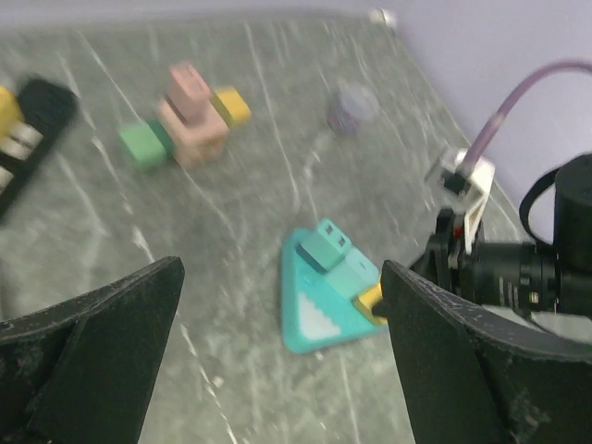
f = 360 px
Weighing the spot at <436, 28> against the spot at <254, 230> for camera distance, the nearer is the spot at <254, 230>.
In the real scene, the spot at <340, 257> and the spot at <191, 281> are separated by 156mm, point to point.
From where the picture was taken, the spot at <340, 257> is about 372mm away.
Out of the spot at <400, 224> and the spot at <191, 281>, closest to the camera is the spot at <191, 281>.
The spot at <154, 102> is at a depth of 447mm.
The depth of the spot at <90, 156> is 388mm.
